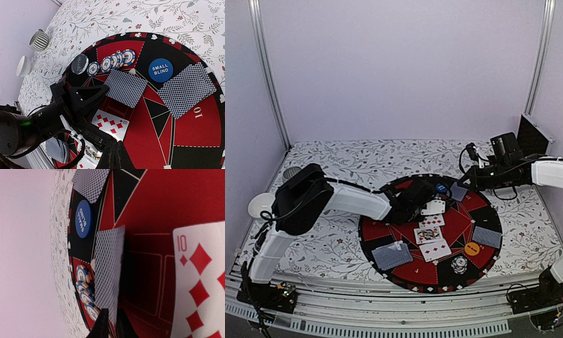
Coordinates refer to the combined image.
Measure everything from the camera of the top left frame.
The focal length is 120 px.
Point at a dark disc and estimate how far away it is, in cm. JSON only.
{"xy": [80, 64], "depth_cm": 32.4}
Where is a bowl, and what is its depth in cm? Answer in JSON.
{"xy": [24, 66], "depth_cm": 48.7}
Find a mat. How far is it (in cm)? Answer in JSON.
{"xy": [196, 137], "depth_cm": 15.3}
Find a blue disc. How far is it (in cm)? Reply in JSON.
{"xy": [160, 70], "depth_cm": 21.4}
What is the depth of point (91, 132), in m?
0.154
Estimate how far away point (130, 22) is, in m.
0.287
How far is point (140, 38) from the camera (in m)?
0.258
